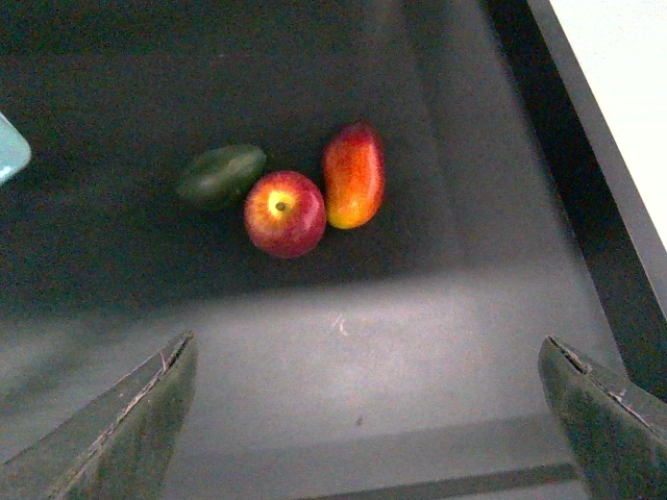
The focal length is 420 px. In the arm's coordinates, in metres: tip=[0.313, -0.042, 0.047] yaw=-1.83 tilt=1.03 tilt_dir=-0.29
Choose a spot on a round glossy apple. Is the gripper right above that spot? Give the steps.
Round glossy apple: pixel (286, 214)
Spot straight below the gripper: (320, 443)
Error right in the image ≈ -0.039 m
Error up in the image ≈ 0.177 m
Image right, in the arm's axes = (cos(yaw), sin(yaw)) = (cos(-1.83), sin(-1.83)) = (-0.256, -0.967)
Image up, in the arm's axes = (-sin(yaw), cos(yaw)) = (0.967, -0.256)
Move = error right × image right + error up × image up = -0.039 × (-0.256, -0.967) + 0.177 × (0.967, -0.256) = (0.181, -0.008) m
New position = tip + move = (0.313, -0.042) + (0.181, -0.008) = (0.494, -0.050) m
Distance to move = √(0.181² + (-0.008)²) = 0.181 m
Lined up (within 0.02 m)? 0.181 ≥ 0.02, so no
